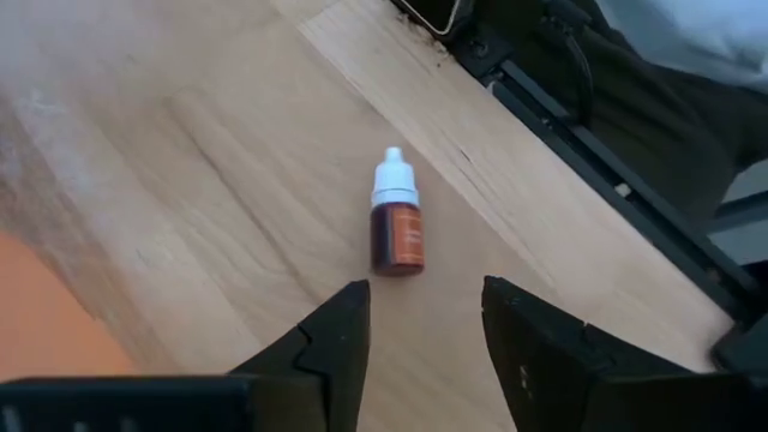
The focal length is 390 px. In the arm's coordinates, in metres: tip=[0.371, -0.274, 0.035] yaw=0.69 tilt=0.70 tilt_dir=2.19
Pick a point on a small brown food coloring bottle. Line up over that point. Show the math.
Small brown food coloring bottle: pixel (396, 225)
Spot straight below the gripper: (410, 304)
Error right in the picture: about -0.006 m
Error up in the picture: about 0.026 m
Picture right, in the arm's axes = (cos(yaw), sin(yaw)) = (cos(0.69), sin(0.69)) = (0.771, 0.637)
Picture up, in the arm's axes = (-sin(yaw), cos(yaw)) = (-0.637, 0.771)
Move = error right * picture right + error up * picture up = -0.006 * (0.771, 0.637) + 0.026 * (-0.637, 0.771) = (-0.021, 0.016) m
Target = tip + move = (0.371, -0.274) + (-0.021, 0.016) = (0.350, -0.258) m
Length of the move = sqrt((-0.021)^2 + 0.016^2) = 0.026 m
Lined up to begin with (within 0.02 m)? 0.026 >= 0.02, so no
